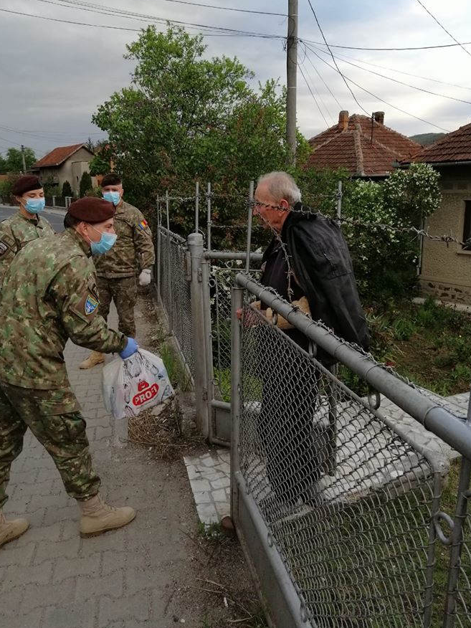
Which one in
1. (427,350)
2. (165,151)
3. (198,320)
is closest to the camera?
(198,320)

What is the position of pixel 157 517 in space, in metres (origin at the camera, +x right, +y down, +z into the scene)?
(-0.48, 1.24, 3.00)

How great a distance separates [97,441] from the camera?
385 centimetres

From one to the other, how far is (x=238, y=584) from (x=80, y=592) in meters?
0.78

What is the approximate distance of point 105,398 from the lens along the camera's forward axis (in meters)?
2.84

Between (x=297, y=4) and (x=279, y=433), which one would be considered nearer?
(x=279, y=433)

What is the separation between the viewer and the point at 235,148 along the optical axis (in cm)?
736

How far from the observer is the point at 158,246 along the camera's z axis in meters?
7.72

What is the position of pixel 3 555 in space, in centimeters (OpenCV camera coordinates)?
(-125, 130, 266)

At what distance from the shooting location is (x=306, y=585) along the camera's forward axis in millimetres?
1855

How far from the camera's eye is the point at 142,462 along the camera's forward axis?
3.58 metres

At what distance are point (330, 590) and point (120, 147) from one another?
30.5ft

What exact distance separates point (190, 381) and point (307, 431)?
239 centimetres

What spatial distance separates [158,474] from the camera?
3438 millimetres

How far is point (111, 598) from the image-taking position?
2401 mm

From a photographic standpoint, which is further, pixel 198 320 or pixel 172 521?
pixel 198 320

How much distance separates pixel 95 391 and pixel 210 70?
9.38 metres

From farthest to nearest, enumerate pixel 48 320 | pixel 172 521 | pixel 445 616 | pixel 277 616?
1. pixel 172 521
2. pixel 48 320
3. pixel 277 616
4. pixel 445 616

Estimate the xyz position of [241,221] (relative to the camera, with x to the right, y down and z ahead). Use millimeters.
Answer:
(80, -1304, 6852)

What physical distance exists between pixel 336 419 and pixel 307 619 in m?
0.79

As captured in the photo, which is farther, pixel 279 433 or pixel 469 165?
pixel 469 165

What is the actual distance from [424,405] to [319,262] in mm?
1243

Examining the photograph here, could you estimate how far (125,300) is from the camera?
17.5 ft
